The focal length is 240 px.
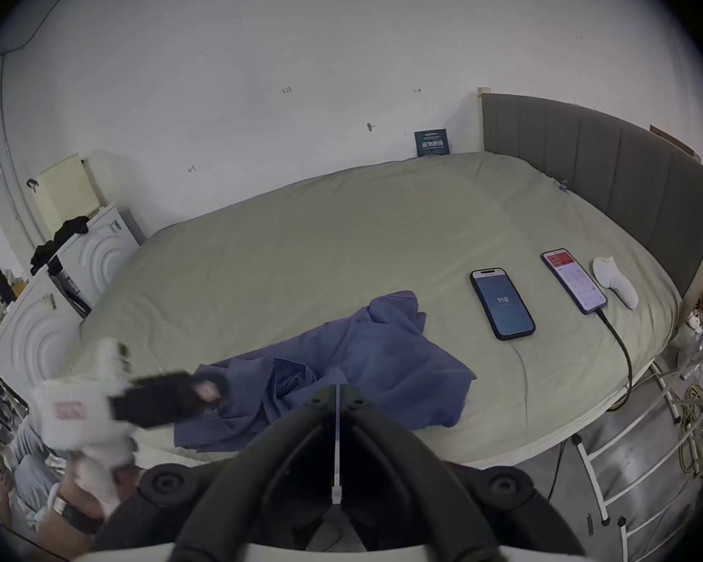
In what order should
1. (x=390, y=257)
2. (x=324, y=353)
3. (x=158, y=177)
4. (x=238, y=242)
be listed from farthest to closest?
(x=158, y=177) → (x=238, y=242) → (x=390, y=257) → (x=324, y=353)

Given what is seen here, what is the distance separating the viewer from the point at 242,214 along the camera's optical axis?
2.956ft

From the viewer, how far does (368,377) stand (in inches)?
9.49

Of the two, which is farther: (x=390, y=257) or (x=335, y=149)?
(x=335, y=149)

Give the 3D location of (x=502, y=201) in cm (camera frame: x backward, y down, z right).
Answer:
(-55.3, -21.6, 41.5)

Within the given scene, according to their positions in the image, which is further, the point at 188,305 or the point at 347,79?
the point at 347,79

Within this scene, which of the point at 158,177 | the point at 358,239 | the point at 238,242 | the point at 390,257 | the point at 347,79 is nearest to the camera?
the point at 390,257

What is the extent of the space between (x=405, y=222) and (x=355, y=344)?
0.39m

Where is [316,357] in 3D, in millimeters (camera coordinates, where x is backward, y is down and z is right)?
(-307, 102, -46)

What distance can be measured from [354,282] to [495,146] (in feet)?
3.32

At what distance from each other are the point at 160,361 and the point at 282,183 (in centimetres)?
103.4

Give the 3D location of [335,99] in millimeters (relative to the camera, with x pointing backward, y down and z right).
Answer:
(-910, -847, -67)

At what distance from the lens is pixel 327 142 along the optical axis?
3.429ft

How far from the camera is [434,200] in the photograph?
0.64 meters

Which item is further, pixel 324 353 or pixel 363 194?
pixel 363 194

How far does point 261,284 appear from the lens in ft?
1.64

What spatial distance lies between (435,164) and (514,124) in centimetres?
39.8

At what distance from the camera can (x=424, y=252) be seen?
478 millimetres

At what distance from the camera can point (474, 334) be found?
12.73 inches

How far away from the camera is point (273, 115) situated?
0.93m

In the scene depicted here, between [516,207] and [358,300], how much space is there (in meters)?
0.49

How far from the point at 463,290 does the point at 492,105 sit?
1015 millimetres

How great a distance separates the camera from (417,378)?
21.6 cm
